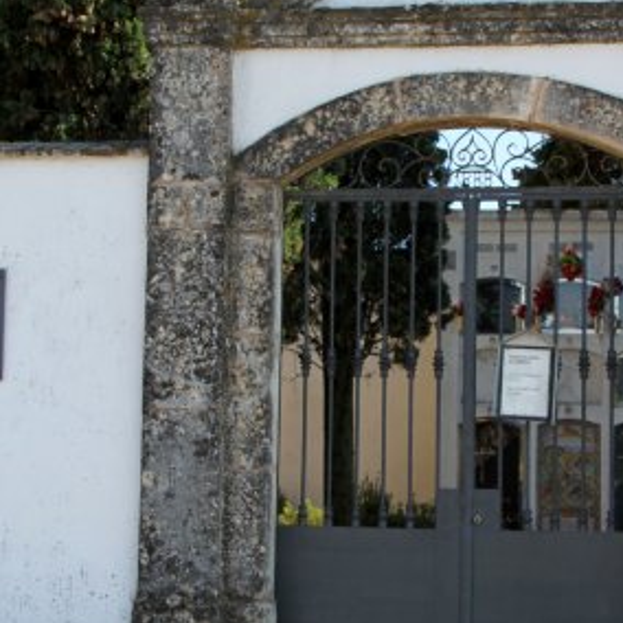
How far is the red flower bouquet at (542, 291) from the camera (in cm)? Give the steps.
Edges: (544, 271), (543, 319)
Real size: about 25.9 cm
Size in pixels = sqrt((544 - 543)^2 + (319 - 271)^2) = 48 px
Focal length: about 1600 px
Distance = focal length * real size / size in pixels = 1600 * 25.9 / 48 = 863.3 cm
